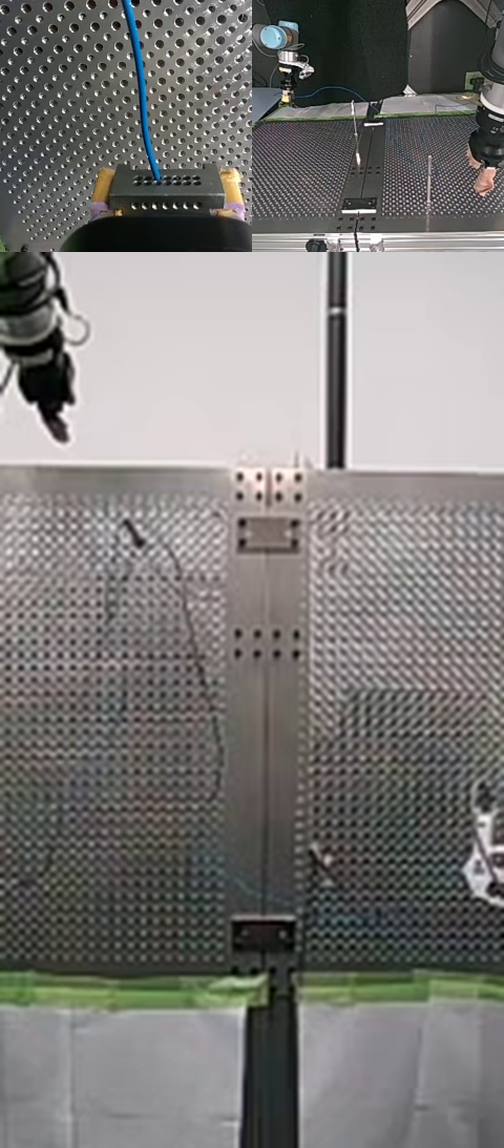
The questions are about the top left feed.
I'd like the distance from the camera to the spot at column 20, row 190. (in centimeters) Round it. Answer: about 44cm
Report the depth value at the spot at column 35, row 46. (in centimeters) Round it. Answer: about 33cm
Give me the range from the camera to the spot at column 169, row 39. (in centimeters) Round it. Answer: about 31cm
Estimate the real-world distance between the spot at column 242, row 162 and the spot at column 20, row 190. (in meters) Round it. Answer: about 0.29m
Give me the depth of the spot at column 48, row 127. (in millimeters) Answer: about 378mm
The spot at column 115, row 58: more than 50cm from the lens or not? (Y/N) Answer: N
